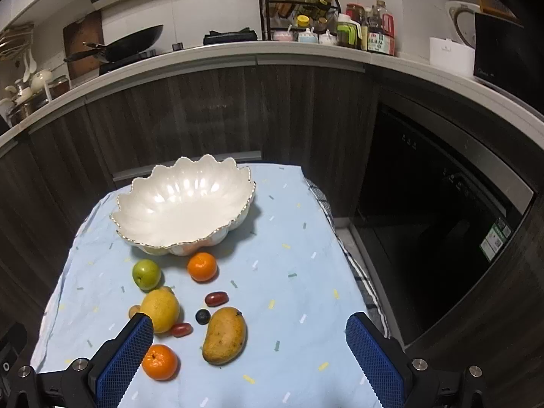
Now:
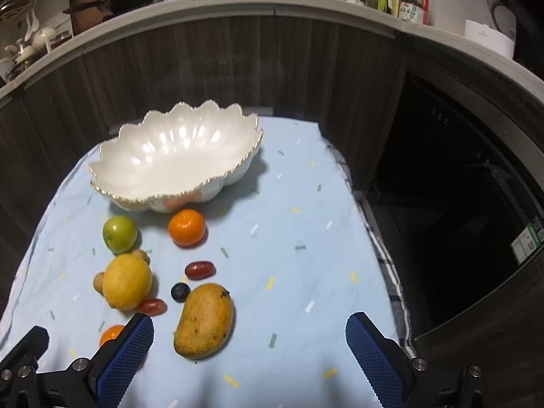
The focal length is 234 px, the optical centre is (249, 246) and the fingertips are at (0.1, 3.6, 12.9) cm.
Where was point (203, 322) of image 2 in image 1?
[225, 335]
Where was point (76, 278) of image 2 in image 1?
[109, 312]
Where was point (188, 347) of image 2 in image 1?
[215, 354]
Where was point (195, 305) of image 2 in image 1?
[218, 323]
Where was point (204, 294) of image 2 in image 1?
[223, 315]
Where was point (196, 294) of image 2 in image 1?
[217, 315]
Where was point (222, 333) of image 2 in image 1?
[239, 342]
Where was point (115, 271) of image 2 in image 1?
[151, 303]
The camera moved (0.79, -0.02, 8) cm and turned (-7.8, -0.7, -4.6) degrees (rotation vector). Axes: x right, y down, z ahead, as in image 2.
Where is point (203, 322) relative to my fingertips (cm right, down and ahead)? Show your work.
In image 1: (225, 335)
Lens distortion: too large to triangulate
Depth ≈ 19.3 cm
Right of the camera ≈ -3.9 cm
Down from the camera ≈ 6.7 cm
From the fingertips = (right, down, depth) − fingertips = (-3.9, 6.7, 19.3) − (0.1, 3.6, 12.9) = (-4.0, 3.1, 6.4) cm
Would closing now pinch that exact spot? no
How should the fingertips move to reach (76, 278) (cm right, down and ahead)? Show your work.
In image 1: (109, 312)
Lens distortion: too large to triangulate
Depth ≈ 25.3 cm
Right of the camera ≈ -23.6 cm
Down from the camera ≈ 4.4 cm
From the fingertips = (right, down, depth) − fingertips = (-23.6, 4.4, 25.3) − (0.1, 3.6, 12.9) = (-23.7, 0.8, 12.4) cm
Would closing now pinch that exact spot? no
